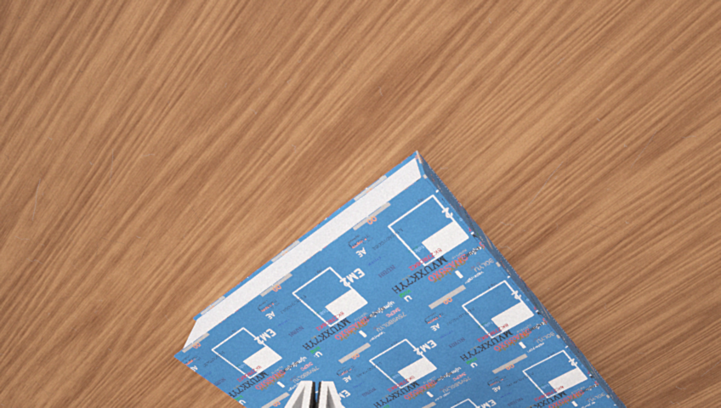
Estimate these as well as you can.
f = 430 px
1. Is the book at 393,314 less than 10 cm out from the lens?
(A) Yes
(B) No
B
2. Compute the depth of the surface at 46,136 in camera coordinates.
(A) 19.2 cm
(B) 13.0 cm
A
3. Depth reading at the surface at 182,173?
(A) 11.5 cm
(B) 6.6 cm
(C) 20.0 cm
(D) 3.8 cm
C
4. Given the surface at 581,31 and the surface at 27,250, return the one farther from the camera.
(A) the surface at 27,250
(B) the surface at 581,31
A
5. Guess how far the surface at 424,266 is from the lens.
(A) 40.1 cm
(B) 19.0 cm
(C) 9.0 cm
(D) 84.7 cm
B
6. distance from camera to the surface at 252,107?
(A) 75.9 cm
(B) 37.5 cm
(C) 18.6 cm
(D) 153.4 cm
C
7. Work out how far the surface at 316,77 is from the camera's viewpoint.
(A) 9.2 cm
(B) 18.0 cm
B
